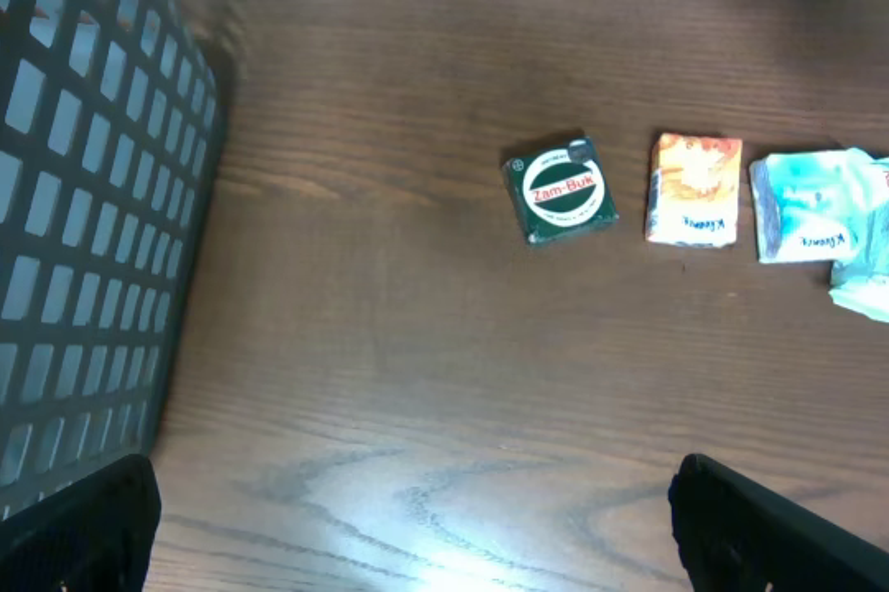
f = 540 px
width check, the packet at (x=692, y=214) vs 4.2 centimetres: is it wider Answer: Yes
